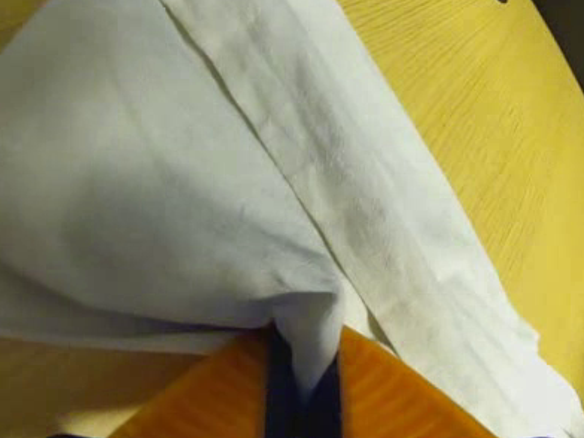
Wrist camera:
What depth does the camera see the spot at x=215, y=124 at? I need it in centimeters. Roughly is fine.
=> 15 centimeters
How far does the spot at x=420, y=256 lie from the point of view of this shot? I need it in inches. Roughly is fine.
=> 8 inches
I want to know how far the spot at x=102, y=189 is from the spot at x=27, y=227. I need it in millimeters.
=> 24 millimeters
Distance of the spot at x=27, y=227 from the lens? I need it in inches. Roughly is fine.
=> 4 inches
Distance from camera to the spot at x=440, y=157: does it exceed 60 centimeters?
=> nope
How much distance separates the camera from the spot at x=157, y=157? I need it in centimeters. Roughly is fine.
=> 14 centimeters
